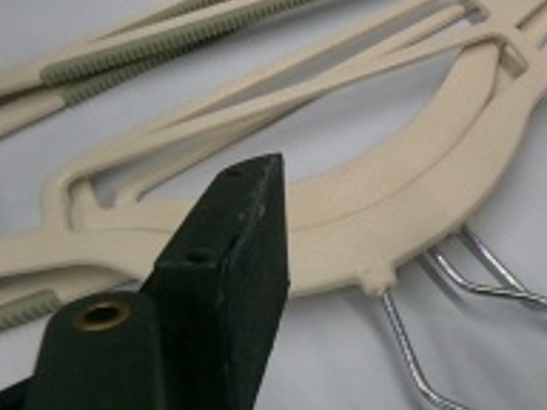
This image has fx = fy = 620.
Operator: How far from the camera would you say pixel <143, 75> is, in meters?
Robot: ~0.230 metres
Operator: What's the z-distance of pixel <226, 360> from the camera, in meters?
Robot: ~0.076 metres
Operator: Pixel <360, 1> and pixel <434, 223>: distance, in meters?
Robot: ~0.107 metres
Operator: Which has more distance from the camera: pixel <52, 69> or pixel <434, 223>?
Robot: pixel <52, 69>
